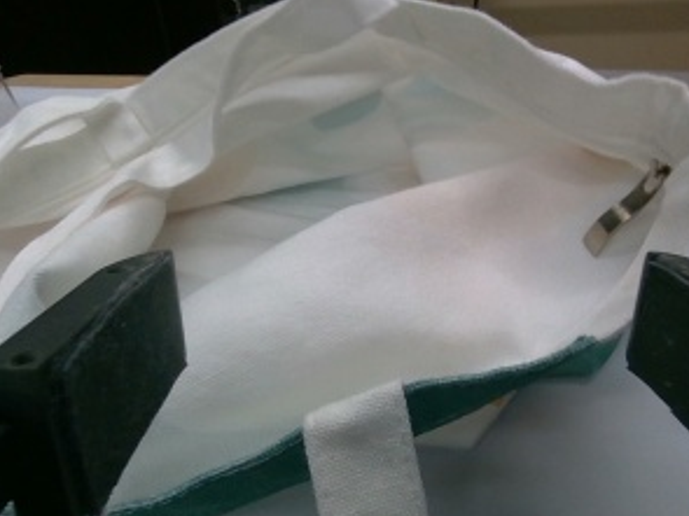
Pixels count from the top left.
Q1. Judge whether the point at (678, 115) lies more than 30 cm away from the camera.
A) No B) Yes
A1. A)

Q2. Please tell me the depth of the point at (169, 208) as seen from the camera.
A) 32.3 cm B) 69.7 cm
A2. A)

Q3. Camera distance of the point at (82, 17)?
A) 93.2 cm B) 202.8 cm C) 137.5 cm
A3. C)

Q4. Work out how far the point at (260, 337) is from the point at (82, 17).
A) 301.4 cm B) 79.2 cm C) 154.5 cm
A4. C)

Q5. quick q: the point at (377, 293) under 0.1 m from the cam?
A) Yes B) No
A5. B)

